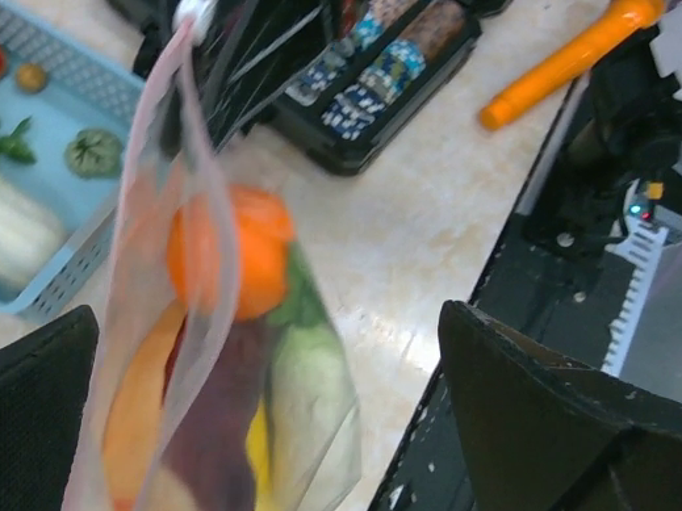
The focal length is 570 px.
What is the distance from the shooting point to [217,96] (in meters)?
0.203

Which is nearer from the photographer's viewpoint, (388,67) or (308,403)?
(308,403)

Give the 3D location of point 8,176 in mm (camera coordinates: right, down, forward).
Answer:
(-302, -72, 480)

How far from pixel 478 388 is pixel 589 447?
41mm

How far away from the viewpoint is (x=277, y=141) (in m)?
0.538

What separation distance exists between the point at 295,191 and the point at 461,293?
0.570 feet

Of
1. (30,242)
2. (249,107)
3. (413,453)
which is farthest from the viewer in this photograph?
(413,453)

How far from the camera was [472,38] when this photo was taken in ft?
1.813

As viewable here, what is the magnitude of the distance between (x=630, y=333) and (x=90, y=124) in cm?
51.9

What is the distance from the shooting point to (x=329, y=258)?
50.5 cm

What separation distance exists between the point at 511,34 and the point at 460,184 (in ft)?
0.651

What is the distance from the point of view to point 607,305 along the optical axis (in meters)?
0.521

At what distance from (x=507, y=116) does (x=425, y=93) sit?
0.086 m

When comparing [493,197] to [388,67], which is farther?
[493,197]

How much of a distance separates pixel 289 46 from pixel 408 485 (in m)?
0.348

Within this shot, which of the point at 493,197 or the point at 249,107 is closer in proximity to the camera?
the point at 249,107

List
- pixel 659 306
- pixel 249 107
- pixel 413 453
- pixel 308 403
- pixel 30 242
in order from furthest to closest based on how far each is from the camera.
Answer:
1. pixel 659 306
2. pixel 413 453
3. pixel 30 242
4. pixel 308 403
5. pixel 249 107

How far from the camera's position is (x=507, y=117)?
1.839ft

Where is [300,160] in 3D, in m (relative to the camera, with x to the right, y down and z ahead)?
(-0.040, -0.090, 0.534)

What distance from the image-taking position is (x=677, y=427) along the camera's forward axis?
0.081 metres

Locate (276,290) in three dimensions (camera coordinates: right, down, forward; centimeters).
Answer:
(-3.5, 1.9, 29.9)

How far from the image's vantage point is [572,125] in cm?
58.8

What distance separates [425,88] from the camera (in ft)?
1.722
